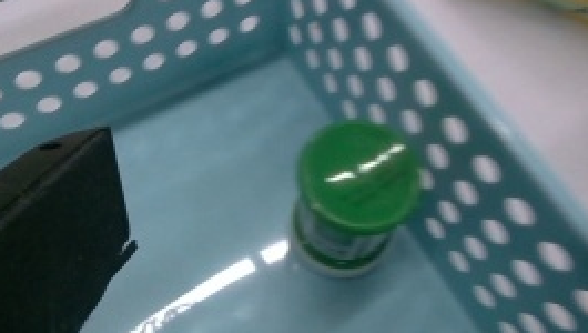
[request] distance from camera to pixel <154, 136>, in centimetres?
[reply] Along the camera's viewing axis, pixel <154, 136> is 21.8 centimetres out.
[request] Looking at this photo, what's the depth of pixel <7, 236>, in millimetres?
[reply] From where the picture was taken, pixel <7, 236> is about 63 millimetres away.
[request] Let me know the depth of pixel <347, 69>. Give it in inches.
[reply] From the viewpoint of this photo, pixel <347, 69> is 7.4 inches away.
